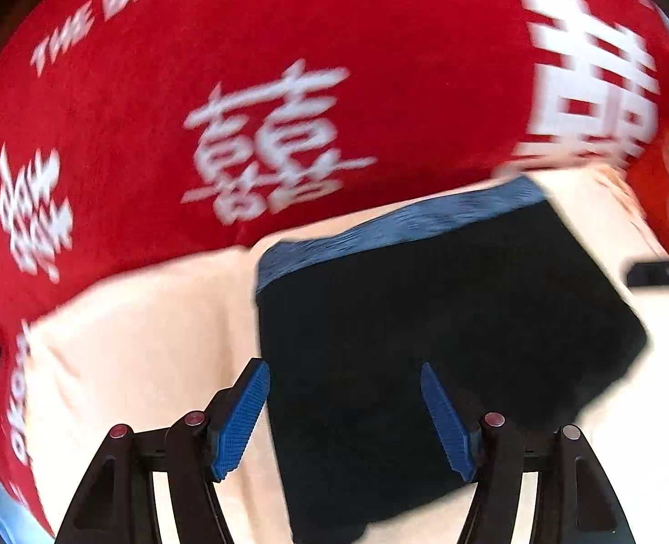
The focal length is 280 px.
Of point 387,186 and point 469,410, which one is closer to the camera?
point 469,410

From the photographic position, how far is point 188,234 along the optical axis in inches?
11.18

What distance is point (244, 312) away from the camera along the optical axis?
0.872ft

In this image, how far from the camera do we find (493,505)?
1.44 inches

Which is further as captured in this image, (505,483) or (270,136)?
(270,136)

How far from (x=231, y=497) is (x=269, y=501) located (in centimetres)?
3.7

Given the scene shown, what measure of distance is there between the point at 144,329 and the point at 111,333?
6.5cm

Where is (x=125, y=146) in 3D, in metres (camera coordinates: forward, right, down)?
(0.188, -0.196, -0.121)

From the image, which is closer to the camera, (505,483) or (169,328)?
(505,483)

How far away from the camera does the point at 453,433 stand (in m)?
0.070

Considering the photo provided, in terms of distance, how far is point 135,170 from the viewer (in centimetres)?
20.9

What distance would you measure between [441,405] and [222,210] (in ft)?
0.871

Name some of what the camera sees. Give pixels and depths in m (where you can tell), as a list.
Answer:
- patterned blue waistband (397,225)
- pants (429,334)
- red blanket (161,116): 0.182 m

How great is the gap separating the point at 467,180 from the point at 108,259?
44.3 centimetres

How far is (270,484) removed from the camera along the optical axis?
0.194 m

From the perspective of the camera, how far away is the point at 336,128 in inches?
8.33

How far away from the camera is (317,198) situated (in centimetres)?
26.6

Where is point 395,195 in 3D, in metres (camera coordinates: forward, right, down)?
(0.276, 0.062, -0.079)
